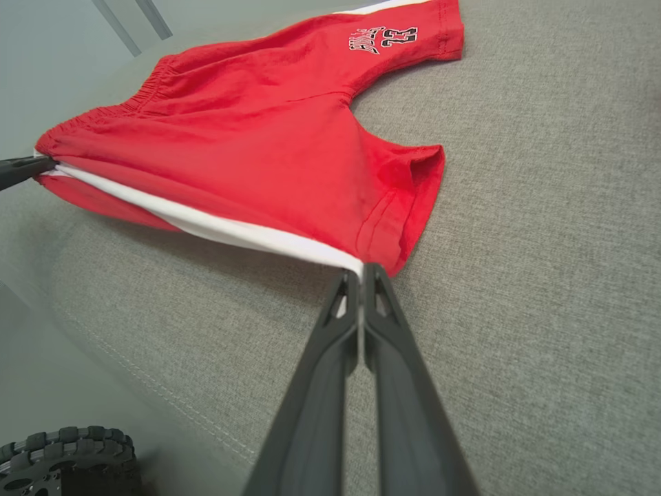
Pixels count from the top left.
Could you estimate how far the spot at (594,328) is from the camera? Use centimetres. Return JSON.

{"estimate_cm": 13.5}

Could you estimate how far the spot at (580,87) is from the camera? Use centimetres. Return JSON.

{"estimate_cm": 20.3}

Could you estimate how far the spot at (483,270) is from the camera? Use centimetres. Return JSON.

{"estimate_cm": 16.4}

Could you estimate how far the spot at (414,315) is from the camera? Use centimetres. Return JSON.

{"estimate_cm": 16.7}

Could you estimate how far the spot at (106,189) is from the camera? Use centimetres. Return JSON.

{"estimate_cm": 23.7}

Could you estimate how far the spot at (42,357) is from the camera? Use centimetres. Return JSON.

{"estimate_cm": 64.3}

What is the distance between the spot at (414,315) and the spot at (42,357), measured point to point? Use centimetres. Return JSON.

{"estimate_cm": 77.2}

